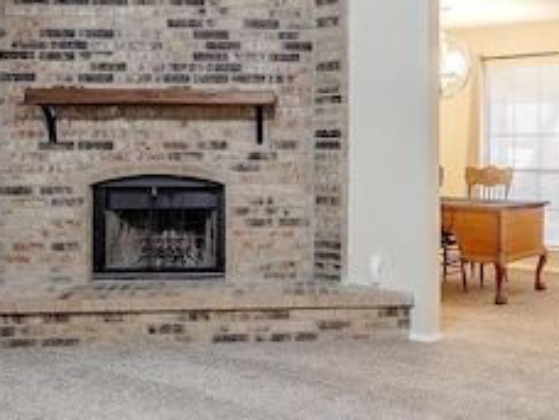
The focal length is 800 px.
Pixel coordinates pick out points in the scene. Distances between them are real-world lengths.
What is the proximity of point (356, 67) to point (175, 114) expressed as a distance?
1.12 m

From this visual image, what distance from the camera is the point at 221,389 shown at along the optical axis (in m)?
3.58

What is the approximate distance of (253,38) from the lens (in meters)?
4.70

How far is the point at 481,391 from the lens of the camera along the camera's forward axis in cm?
344

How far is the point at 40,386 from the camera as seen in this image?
3.71 metres

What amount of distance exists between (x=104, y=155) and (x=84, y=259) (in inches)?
24.3

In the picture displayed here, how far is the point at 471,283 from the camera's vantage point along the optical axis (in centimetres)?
629

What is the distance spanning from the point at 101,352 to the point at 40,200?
1.09 m

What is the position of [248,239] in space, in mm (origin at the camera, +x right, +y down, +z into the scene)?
(-165, 165, 4769)

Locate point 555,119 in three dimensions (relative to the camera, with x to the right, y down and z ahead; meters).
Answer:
(2.58, -0.85, 7.17)

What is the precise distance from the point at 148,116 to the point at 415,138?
1.61 m

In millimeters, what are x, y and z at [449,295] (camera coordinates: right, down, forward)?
(1254, 618, 5761)

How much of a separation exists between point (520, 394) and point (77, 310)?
2341 millimetres

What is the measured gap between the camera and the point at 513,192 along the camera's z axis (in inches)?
296

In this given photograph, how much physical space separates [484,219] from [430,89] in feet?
4.84

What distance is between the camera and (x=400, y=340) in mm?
4342

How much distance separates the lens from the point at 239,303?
4334mm

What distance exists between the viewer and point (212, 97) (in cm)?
458
